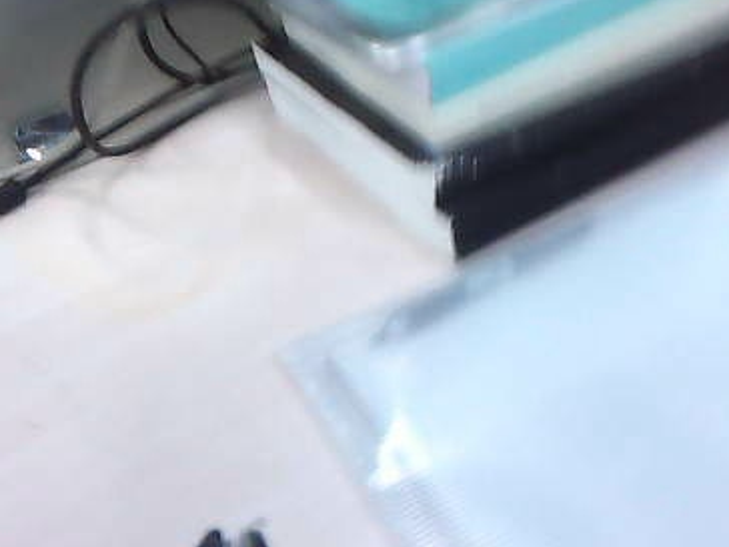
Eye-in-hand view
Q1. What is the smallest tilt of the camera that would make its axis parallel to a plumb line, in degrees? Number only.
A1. 48

